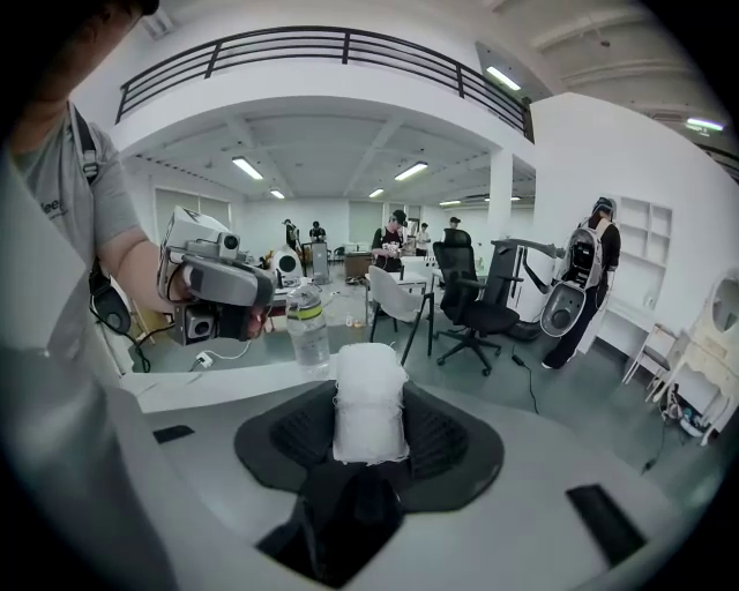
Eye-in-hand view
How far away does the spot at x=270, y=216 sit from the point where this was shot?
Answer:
Its depth is about 513 cm.
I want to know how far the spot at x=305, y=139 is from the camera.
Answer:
202 cm, roughly.
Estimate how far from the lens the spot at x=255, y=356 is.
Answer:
It's 134 cm away.
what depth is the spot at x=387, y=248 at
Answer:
I'd estimate 213 cm.
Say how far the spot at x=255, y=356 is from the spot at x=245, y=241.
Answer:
About 561 cm.
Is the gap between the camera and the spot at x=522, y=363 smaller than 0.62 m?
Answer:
Nope.
